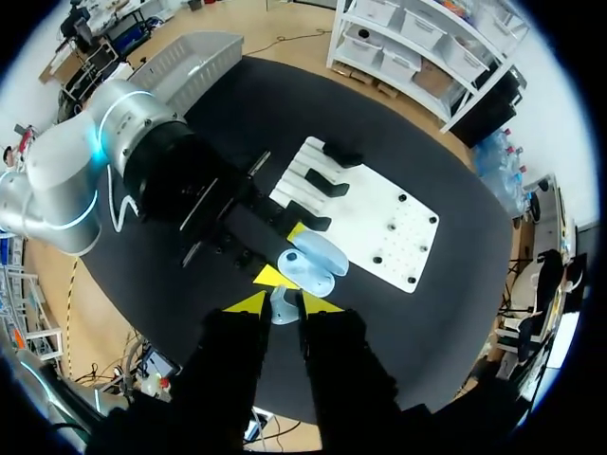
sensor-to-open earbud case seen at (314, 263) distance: 0.15 m
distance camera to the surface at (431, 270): 0.30 m
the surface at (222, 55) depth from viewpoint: 0.31 m
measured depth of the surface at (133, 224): 0.30 m
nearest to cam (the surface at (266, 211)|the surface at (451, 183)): the surface at (266, 211)
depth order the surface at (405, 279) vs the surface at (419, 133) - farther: the surface at (419, 133)
